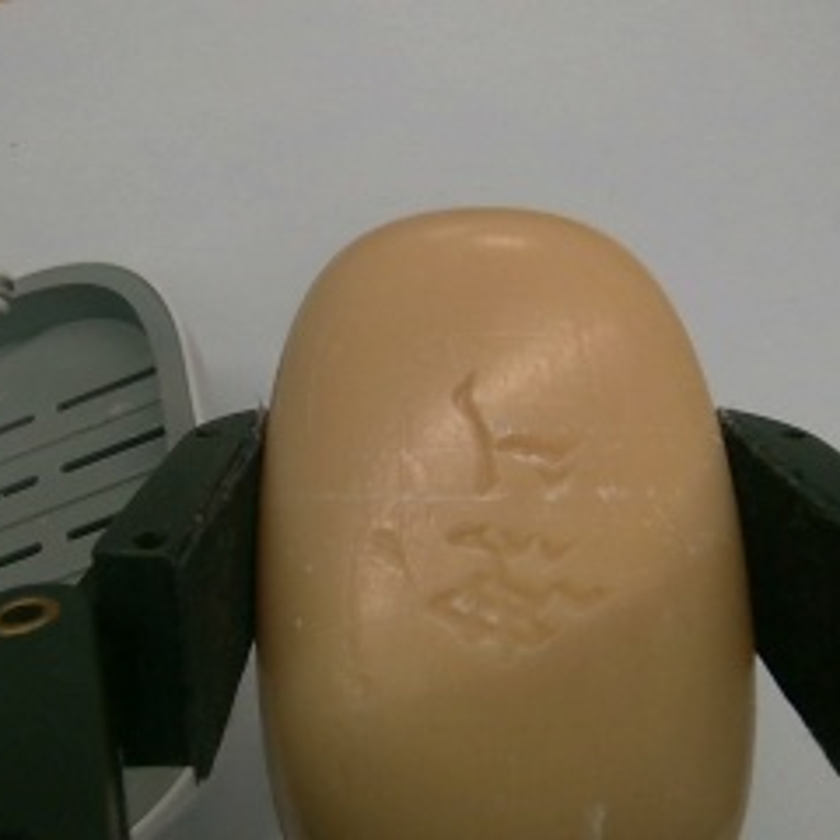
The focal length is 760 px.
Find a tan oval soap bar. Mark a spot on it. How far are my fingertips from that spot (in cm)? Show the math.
Where the fingertips would meet: pixel (478, 463), depth ≈ 11.2 cm
Tan oval soap bar: pixel (509, 656), depth ≈ 7.3 cm
Forward = object depth - fingertip depth = 7.3 - 11.2 = -3.9 cm
Right of the fingertips ≈ -0.1 cm
Down from the fingertips ≈ 1.6 cm
Total distance = sqrt(forward^2 + right^2 + down^2) = sqrt((-3.9)^2 + (-0.1)^2 + 1.6^2) = 4.2 cm
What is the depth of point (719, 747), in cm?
7.6
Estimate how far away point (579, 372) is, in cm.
8.5
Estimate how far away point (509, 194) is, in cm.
26.7
